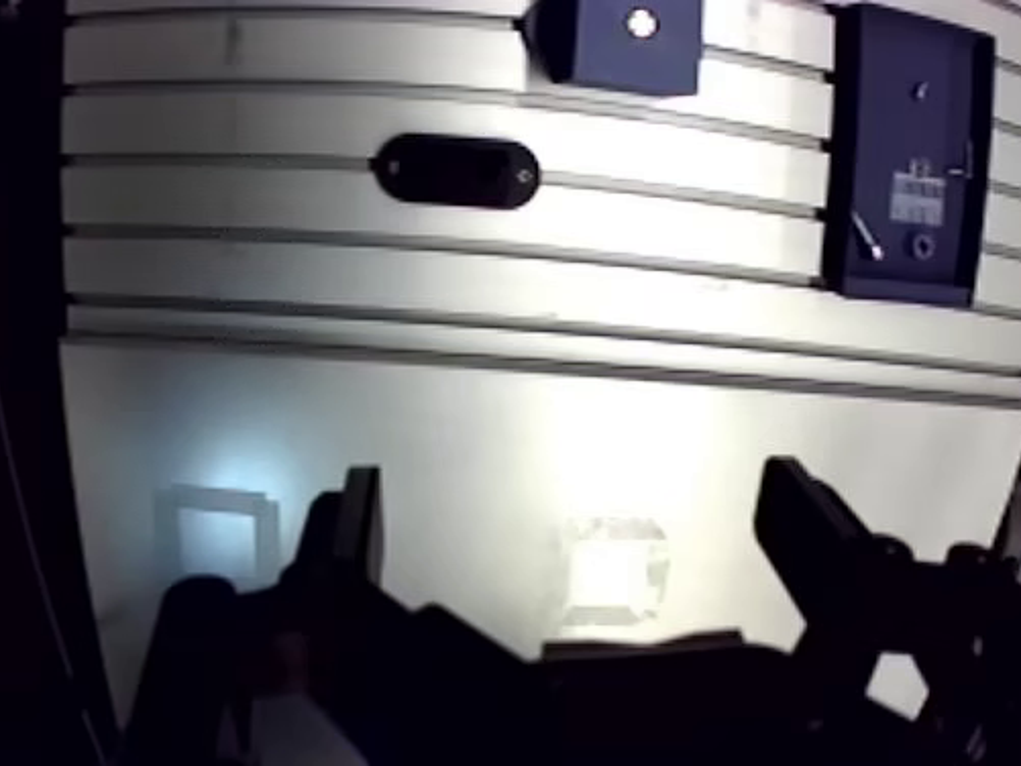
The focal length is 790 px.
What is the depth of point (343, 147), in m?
0.49
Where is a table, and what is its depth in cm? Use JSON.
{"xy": [390, 286], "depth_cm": 51.7}
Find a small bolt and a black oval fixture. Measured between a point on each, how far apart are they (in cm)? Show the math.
Small bolt: pixel (873, 245), depth: about 48.4 cm
Black oval fixture: pixel (455, 170), depth: about 47.7 cm
Gap across the image: about 29.9 cm
Depth gap = 48.4 - 47.7 = 0.7 cm
Straight-line distance = sqrt(gap across the image^2 + depth gap^2) = sqrt(29.9^2 + 0.7^2) = 29.9 cm
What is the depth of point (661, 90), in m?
0.41
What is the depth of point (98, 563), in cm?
57.2
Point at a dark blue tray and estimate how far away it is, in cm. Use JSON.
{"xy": [907, 84], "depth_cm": 45.8}
